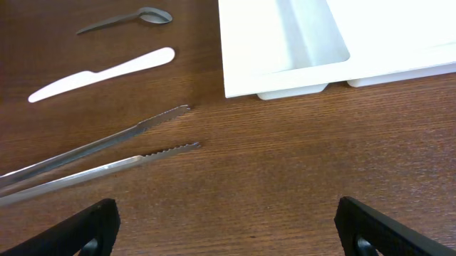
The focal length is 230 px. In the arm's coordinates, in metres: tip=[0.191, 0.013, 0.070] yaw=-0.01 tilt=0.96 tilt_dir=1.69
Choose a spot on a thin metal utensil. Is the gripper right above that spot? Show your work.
Thin metal utensil: at (137, 160)
Where the gripper would land: (246, 227)
Offset right in the picture: about -0.095 m
Offset up in the picture: about 0.055 m
Picture right, in the arm's axes = (cos(yaw), sin(yaw)) = (cos(-0.01), sin(-0.01)) = (1.000, -0.010)
Picture up, in the arm's axes = (-sin(yaw), cos(yaw)) = (0.010, 1.000)
Move = offset right * picture right + offset up * picture up = -0.095 * (1.000, -0.010) + 0.055 * (0.010, 1.000) = (-0.094, 0.056) m
Target = tip + move = (0.191, 0.013) + (-0.094, 0.056) = (0.097, 0.069) m
Length of the move = sqrt((-0.094)^2 + 0.056^2) = 0.109 m
Lined up (within 0.02 m)? 0.109 >= 0.02, so no
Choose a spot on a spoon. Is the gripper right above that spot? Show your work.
Spoon: at (154, 15)
Where the gripper would land: (246, 227)
Offset right in the picture: about -0.108 m
Offset up in the picture: about 0.246 m
Picture right, in the arm's axes = (cos(yaw), sin(yaw)) = (cos(-0.01), sin(-0.01)) = (1.000, -0.010)
Picture up, in the arm's axes = (-sin(yaw), cos(yaw)) = (0.010, 1.000)
Move = offset right * picture right + offset up * picture up = -0.108 * (1.000, -0.010) + 0.246 * (0.010, 1.000) = (-0.106, 0.247) m
Target = tip + move = (0.191, 0.013) + (-0.106, 0.247) = (0.085, 0.260) m
Length of the move = sqrt((-0.106)^2 + 0.247^2) = 0.269 m
Lined up (within 0.02 m)? 0.269 >= 0.02, so no
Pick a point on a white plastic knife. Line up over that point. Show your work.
White plastic knife: at (157, 57)
Where the gripper would land: (246, 227)
Offset right in the picture: about -0.093 m
Offset up in the picture: about 0.174 m
Picture right, in the arm's axes = (cos(yaw), sin(yaw)) = (cos(-0.01), sin(-0.01)) = (1.000, -0.010)
Picture up, in the arm's axes = (-sin(yaw), cos(yaw)) = (0.010, 1.000)
Move = offset right * picture right + offset up * picture up = -0.093 * (1.000, -0.010) + 0.174 * (0.010, 1.000) = (-0.091, 0.175) m
Target = tip + move = (0.191, 0.013) + (-0.091, 0.175) = (0.100, 0.188) m
Length of the move = sqrt((-0.091)^2 + 0.175^2) = 0.197 m
Lined up already (within 0.02 m)? 0.197 >= 0.02, so no
